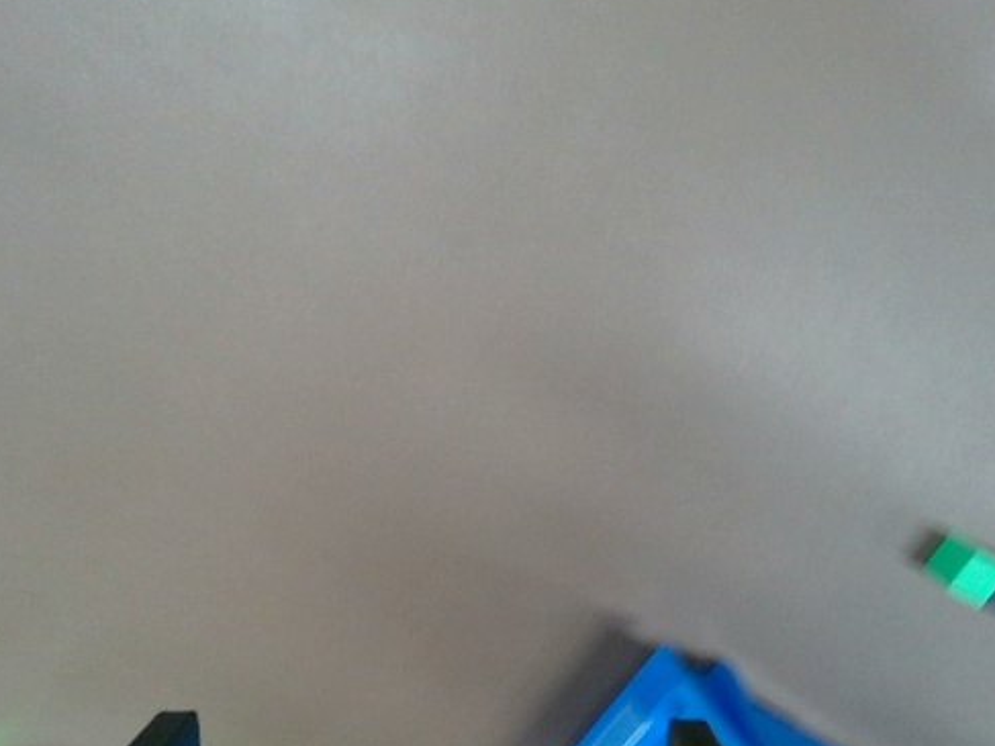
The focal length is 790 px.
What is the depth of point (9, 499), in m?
0.594
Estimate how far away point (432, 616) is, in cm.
62.4
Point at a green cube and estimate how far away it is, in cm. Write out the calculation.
Pixel: (971, 573)
Opposite edges: (952, 595), (978, 549)
Size in pixels = √((978 - 952)² + (595 - 549)²) = 53 px
Actual size ≈ 3.9 cm
Distance from the camera = focal length · actual size / size in pixels = 790 · 3.9 / 53 = 58.1 cm
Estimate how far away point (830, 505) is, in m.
0.592
